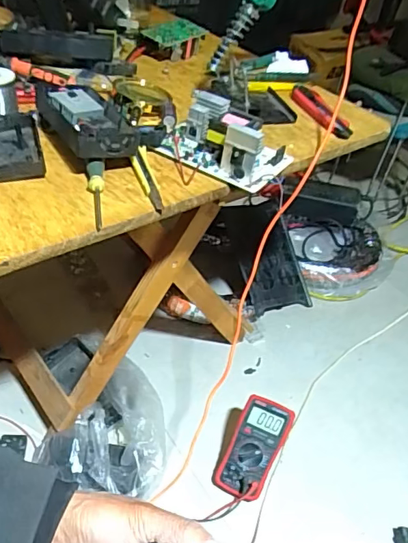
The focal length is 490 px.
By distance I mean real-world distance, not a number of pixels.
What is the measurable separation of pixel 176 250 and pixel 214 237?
0.610 meters

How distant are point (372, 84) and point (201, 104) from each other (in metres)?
0.863

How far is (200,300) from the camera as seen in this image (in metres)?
0.959

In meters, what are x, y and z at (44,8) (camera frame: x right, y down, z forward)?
(-0.263, -0.415, 0.852)

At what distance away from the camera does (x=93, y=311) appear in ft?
3.947

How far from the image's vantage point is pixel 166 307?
118.1cm

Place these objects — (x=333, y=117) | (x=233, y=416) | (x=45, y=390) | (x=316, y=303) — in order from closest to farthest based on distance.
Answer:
(x=333, y=117) < (x=45, y=390) < (x=233, y=416) < (x=316, y=303)

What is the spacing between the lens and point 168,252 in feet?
2.552

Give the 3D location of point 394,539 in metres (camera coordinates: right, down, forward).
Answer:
(0.337, 0.478, 0.839)

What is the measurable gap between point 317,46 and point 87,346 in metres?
1.272

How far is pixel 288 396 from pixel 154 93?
2.175 feet

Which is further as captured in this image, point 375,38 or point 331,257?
point 375,38

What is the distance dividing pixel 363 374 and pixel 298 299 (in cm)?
25.3

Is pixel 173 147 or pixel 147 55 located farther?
pixel 147 55

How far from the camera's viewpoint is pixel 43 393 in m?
0.870

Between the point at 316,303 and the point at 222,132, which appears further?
the point at 316,303

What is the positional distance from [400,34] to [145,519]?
4.826 feet

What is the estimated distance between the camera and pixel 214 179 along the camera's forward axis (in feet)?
2.072

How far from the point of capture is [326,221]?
1.475 m

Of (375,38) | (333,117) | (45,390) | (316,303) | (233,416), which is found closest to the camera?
(333,117)

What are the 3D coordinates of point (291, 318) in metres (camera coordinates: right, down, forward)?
(0.211, 0.126, 1.238)

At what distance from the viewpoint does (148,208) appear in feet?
1.869

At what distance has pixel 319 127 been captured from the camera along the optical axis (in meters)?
0.757
